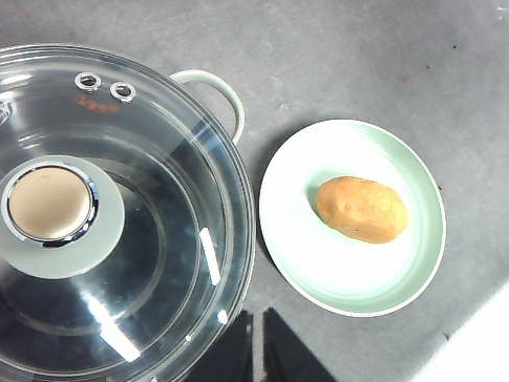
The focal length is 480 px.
What would a ruler say the potato at (363, 209) is, lengthwise in mm?
=> approx. 94 millimetres
Could you tell me the width of the potato at (363, 209) in mm?
=> approx. 58 millimetres
how far away is the potato at (363, 209) from the camera in this shot
In mm, please.
=> approx. 456 millimetres
